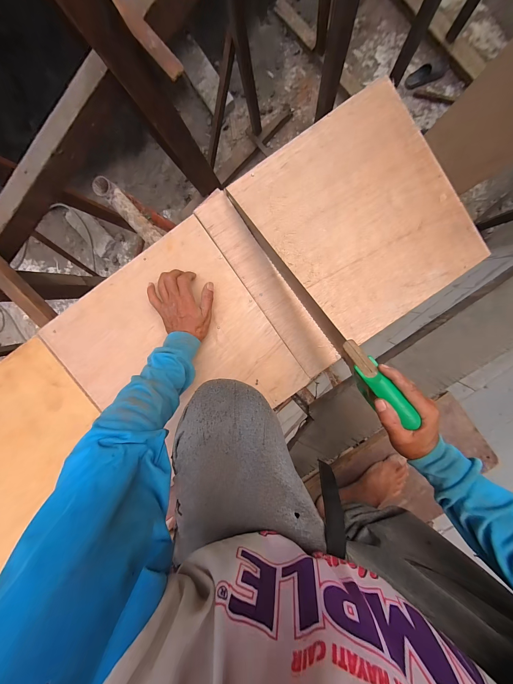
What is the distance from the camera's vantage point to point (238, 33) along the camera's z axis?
4.542 ft

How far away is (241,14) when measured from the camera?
1325mm

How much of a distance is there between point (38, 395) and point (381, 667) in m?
0.64

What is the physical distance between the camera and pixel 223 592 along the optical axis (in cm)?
20.9

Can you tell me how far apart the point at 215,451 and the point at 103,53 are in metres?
0.70

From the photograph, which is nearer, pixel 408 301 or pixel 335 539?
pixel 335 539

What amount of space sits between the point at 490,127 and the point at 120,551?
2.21 metres

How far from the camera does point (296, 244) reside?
504 millimetres

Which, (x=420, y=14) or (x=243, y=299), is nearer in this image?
(x=243, y=299)

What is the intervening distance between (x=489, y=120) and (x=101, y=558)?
7.242 ft

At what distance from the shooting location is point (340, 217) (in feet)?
1.65

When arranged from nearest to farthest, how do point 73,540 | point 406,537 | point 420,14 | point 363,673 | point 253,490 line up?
point 363,673
point 73,540
point 253,490
point 406,537
point 420,14

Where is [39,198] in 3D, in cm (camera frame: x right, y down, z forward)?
(-52.7, -34.9, 61.6)

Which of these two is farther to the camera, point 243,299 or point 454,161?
point 454,161

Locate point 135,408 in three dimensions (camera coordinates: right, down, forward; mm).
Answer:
(-167, 91, 350)

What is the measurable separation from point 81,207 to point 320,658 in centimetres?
178.5

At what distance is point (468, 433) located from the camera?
58.9cm

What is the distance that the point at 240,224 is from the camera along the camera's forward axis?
496 mm

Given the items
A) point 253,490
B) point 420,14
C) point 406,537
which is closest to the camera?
point 253,490

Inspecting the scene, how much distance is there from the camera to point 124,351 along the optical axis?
51.8 centimetres

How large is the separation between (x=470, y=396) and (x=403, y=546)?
33.43 inches

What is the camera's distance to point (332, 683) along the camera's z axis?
0.16m

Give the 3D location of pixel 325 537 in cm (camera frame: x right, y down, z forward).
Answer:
(8.8, 25.2, 32.7)
